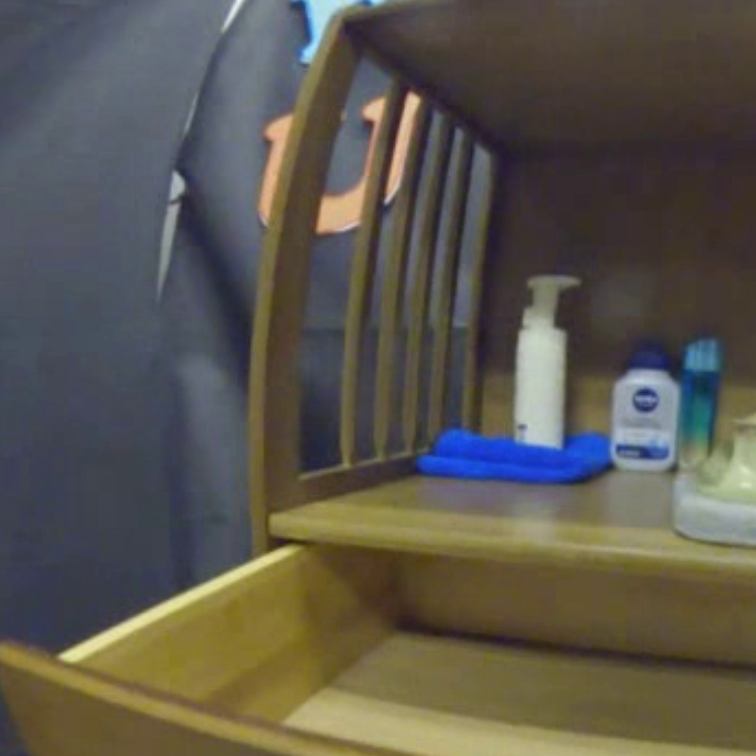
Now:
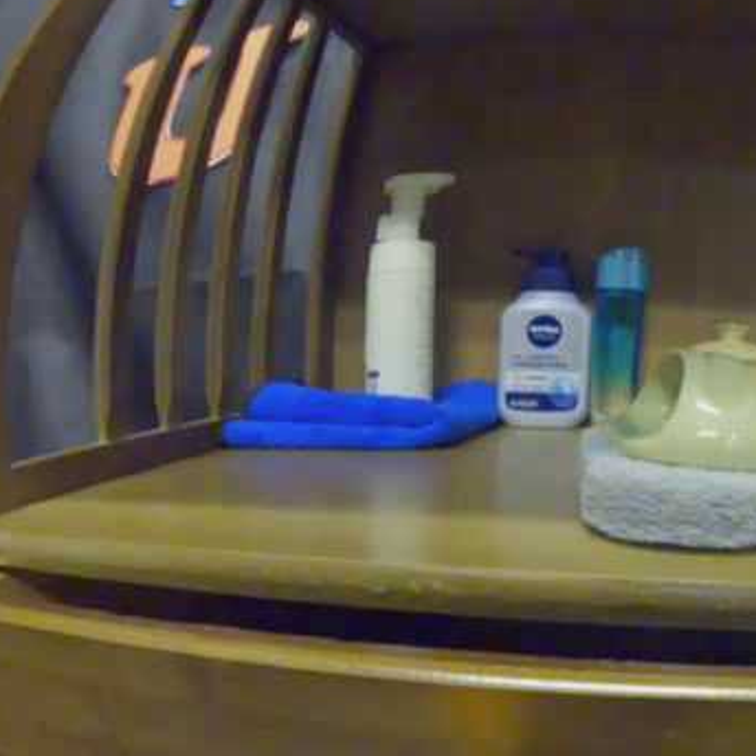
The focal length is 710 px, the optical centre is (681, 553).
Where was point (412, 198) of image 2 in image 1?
[548, 295]
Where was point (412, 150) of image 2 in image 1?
[541, 241]
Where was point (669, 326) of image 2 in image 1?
[737, 398]
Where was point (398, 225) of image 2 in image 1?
[539, 315]
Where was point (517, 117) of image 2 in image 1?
[624, 224]
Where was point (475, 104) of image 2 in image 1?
[591, 210]
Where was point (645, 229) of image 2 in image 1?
[720, 320]
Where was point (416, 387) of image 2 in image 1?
[553, 439]
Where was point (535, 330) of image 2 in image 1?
[638, 399]
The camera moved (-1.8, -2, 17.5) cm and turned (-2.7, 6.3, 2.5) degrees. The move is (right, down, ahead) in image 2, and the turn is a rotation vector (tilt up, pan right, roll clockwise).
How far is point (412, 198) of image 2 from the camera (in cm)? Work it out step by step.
Same point in image 1: (548, 295)
Lens distortion: too large to triangulate
Estimated depth: about 38.4 cm
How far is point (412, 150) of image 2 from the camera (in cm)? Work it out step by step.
Same point in image 1: (541, 241)
Lens distortion: too large to triangulate
Estimated depth: about 42.8 cm
